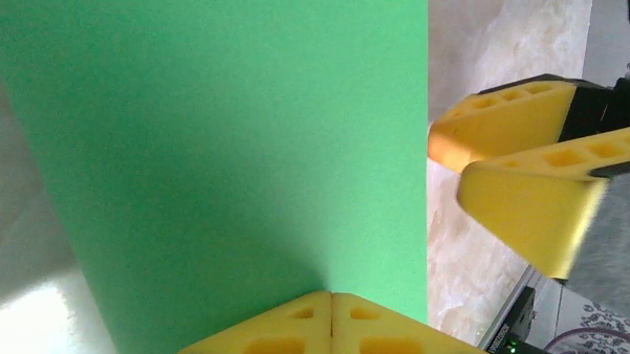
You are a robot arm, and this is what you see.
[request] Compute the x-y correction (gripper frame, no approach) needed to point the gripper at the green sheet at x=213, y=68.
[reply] 24 millimetres left, 53 millimetres up
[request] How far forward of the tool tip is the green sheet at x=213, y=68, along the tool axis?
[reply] 12 millimetres
